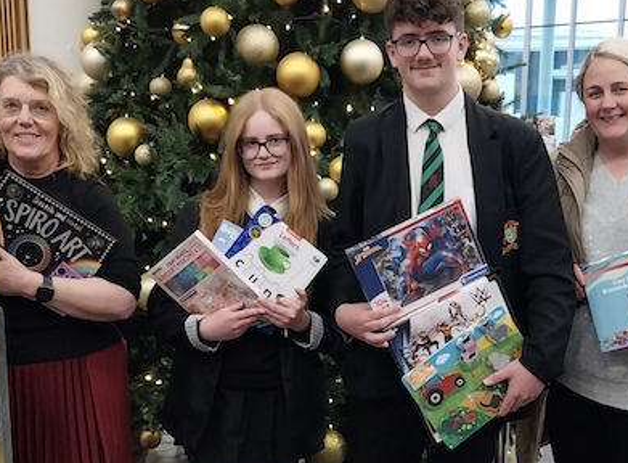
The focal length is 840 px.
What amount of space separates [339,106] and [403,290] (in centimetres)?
125

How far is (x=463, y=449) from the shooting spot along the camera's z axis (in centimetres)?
203

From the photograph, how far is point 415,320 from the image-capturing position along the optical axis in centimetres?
193

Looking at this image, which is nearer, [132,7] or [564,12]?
[132,7]

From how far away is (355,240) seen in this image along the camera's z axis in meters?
2.07

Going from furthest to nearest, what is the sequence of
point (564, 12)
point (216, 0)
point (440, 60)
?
1. point (564, 12)
2. point (216, 0)
3. point (440, 60)

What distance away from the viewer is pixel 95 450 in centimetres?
210

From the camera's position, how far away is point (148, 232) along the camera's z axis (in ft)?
10.4

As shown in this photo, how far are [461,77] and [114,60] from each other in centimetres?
126

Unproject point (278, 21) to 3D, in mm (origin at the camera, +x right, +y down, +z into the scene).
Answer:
(-121, -714, 2887)

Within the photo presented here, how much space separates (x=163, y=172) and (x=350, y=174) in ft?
3.43

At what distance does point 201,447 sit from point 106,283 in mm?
472

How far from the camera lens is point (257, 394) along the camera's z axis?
6.90 feet

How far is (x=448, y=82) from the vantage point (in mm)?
1952

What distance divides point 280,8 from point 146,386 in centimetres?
141

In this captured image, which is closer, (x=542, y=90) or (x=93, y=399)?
(x=93, y=399)

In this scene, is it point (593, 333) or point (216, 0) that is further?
point (216, 0)

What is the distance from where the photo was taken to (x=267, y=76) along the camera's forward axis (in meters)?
2.95

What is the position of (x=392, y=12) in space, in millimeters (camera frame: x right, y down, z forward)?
(177, -492, 1901)

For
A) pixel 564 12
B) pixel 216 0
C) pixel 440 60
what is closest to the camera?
pixel 440 60

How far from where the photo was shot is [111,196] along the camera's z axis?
6.91 feet

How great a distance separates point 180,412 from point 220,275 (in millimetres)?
392

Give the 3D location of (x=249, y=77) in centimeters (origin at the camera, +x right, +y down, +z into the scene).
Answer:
(-22, -53, 290)
